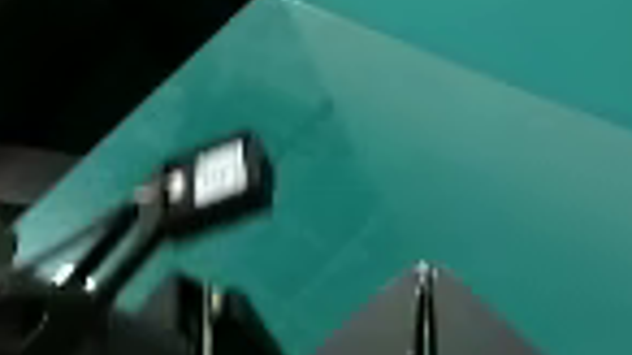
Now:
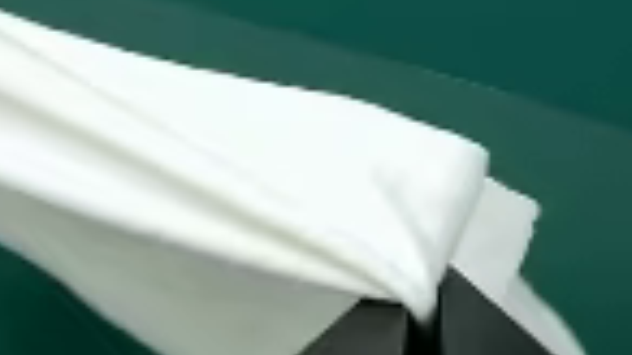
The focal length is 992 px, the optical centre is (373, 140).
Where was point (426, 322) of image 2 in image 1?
on the gripper
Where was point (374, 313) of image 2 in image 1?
on the gripper
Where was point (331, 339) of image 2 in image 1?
on the gripper
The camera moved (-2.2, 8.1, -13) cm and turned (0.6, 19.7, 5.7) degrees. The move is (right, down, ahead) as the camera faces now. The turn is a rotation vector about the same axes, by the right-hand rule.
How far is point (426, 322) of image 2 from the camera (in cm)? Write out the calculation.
In image 1: it moves with the camera, so can't triangulate
Depth by eye: about 14.9 cm
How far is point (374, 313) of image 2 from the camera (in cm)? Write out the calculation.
In image 1: it moves with the camera, so can't triangulate
Depth by eye: about 14.4 cm
